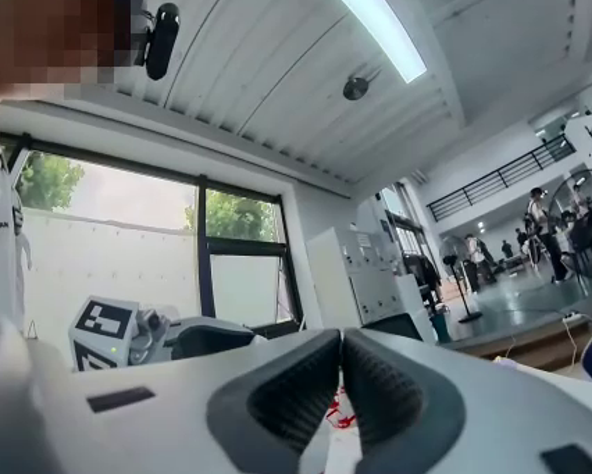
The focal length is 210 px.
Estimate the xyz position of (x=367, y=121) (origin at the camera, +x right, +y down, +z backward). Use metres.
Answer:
(0.740, -1.267, -1.996)

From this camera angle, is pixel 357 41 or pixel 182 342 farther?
pixel 357 41

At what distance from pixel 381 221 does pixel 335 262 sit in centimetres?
220.9

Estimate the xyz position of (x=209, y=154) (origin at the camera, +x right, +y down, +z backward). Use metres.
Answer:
(-0.813, -0.729, -1.833)

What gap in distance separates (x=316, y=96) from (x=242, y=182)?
1160 mm

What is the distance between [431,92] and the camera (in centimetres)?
159.8

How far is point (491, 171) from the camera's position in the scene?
434.5 cm

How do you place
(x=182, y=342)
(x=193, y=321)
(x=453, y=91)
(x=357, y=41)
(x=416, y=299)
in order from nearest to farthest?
(x=182, y=342)
(x=193, y=321)
(x=357, y=41)
(x=453, y=91)
(x=416, y=299)

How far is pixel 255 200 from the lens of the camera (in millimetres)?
2457

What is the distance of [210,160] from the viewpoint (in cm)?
185.1

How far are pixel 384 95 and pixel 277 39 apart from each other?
113.3 cm

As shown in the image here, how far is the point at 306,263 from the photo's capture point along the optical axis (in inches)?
84.16

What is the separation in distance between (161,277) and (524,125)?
28.489ft

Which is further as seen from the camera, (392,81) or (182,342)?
(392,81)

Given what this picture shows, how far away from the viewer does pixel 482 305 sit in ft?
9.259

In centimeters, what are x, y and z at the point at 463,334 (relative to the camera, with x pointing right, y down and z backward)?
(218.0, 138.2, -212.9)

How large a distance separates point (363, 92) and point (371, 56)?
45.4 cm

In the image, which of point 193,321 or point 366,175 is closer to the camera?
point 193,321

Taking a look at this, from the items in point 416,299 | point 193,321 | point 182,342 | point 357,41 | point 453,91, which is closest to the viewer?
point 182,342

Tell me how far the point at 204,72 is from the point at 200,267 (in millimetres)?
1517

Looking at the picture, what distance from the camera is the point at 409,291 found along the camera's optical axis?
2.270 metres

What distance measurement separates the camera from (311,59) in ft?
4.343

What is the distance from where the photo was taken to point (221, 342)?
255mm
